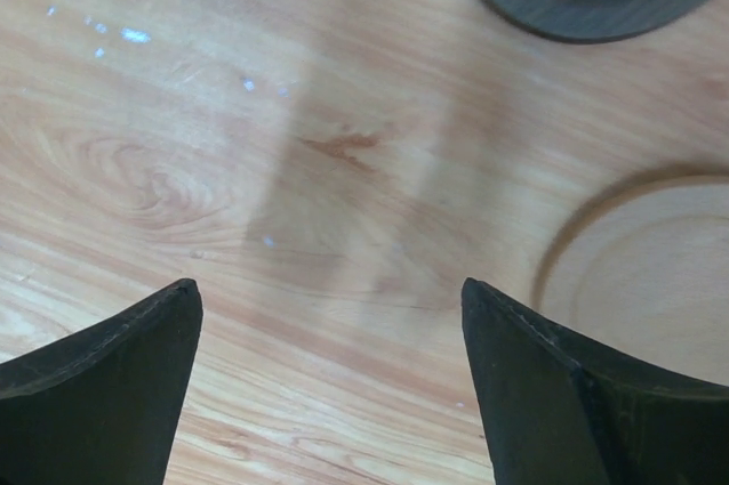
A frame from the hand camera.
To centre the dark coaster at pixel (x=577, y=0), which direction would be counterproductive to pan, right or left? Left.
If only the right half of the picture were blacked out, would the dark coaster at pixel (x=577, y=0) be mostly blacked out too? Yes.
